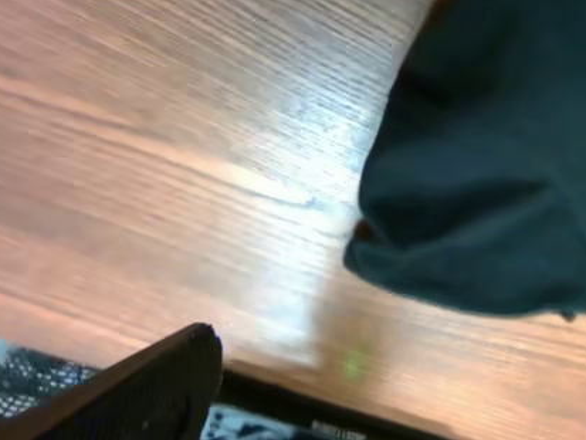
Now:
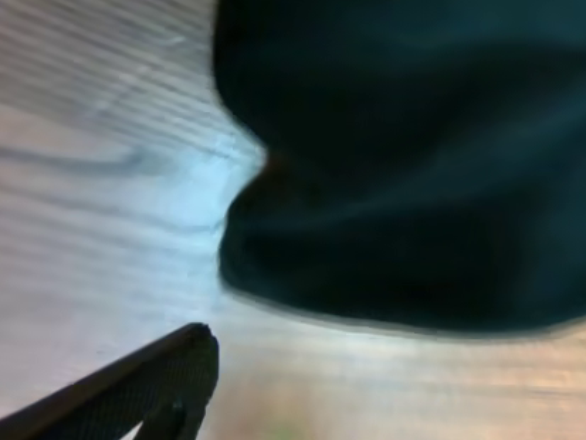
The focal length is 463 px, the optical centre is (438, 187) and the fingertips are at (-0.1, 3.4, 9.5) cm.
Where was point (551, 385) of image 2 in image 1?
[527, 347]
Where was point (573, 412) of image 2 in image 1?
[543, 366]
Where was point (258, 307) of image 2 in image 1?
[360, 277]
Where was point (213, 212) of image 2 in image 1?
[345, 228]
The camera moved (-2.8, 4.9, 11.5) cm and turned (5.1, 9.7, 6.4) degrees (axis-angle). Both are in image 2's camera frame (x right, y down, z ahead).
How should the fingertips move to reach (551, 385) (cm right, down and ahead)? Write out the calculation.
Match in image 1: (527, 347)
Lens distortion: small
With the camera's turn undone = (527, 347) rotated by (-5.1, -9.7, -6.4) degrees = (469, 384)
Shift in x = 469 - 551 = -82 px
Pixels from centre = 469 - 438 = 31 px
Depth = (focal length · move right - pixels from centre · move ahead) / shift = (463 · (-2.8) - 31 · 11.5) / (-82) = (-1296.4 - 356.5) / (-82) = -1652.9 / (-82) = 20.2 cm
Right of the camera = (x - centre x) · depth / focal length = (551 - 438) · 20.2 / 463 = 4.9 cm
Down from the camera = (y - centre y) · depth / focal length = (385 - 187) · 20.2 / 463 = 8.6 cm
Offset = (right, down, depth) - fingertips = (4.9, 8.6, 20.2) - (-0.1, 3.4, 9.5) = (5.0, 5.2, 10.7) cm
Is that point where the fingertips would close? no
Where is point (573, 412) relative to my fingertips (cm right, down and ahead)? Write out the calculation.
Match in image 1: (543, 366)
Lens distortion: small
With the camera's turn undone = (543, 366) rotated by (-5.1, -9.7, -6.4) degrees = (487, 401)
Shift in x = 487 - 573 = -86 px
Pixels from centre = 487 - 438 = 49 px
Depth = (focal length · move right - pixels from centre · move ahead) / shift = (463 · (-2.8) - 49 · 11.5) / (-86) = (-1296.4 - 563.5) / (-86) = -1859.9 / (-86) = 21.6 cm
Right of the camera = (x - centre x) · depth / focal length = (573 - 438) · 21.6 / 463 = 6.3 cm
Down from the camera = (y - centre y) · depth / focal length = (412 - 187) · 21.6 / 463 = 10.5 cm
Offset = (right, down, depth) - fingertips = (6.3, 10.5, 21.6) - (-0.1, 3.4, 9.5) = (6.4, 7.1, 12.1) cm
Is that point where the fingertips would close? no
